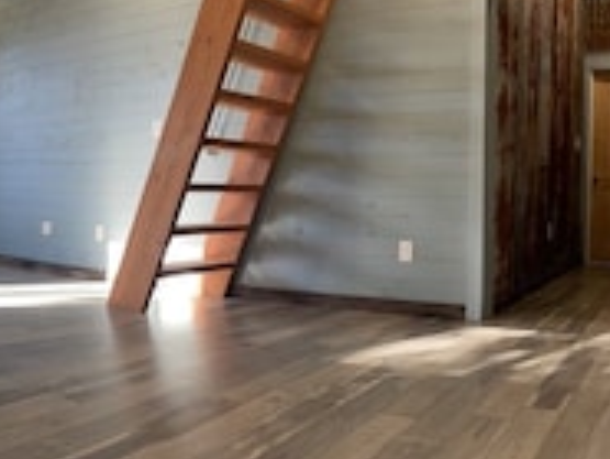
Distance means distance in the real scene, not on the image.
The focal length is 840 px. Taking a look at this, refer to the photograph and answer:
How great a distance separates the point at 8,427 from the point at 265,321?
212cm

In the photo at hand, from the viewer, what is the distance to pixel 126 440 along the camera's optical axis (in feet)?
7.65

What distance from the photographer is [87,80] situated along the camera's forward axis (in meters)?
7.09

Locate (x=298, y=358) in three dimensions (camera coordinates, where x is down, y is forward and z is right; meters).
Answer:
(0.53, 3.47, 0.00)

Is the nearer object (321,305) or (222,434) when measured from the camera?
(222,434)

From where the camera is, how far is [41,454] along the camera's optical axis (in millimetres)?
2225

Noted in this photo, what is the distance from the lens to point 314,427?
7.98 feet

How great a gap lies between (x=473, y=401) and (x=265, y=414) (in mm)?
688

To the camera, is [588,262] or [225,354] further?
[588,262]

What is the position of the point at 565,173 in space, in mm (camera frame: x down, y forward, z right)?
(-487, 7057, 2295)

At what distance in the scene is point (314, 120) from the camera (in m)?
5.24

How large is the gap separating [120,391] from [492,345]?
5.72 feet

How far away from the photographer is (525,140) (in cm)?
555

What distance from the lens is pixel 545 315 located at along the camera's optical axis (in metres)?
4.79

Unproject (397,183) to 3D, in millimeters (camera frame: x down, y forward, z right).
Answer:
(-271, 4892, 570)

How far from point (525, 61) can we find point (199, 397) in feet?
12.0

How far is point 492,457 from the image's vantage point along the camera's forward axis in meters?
2.13

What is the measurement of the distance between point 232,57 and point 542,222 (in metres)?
2.75

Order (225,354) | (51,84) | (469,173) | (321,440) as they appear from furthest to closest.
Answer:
(51,84), (469,173), (225,354), (321,440)

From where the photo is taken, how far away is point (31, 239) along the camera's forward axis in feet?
25.9

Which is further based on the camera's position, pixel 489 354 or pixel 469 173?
pixel 469 173

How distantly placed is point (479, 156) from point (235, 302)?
180cm

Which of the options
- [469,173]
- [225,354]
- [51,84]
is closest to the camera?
[225,354]
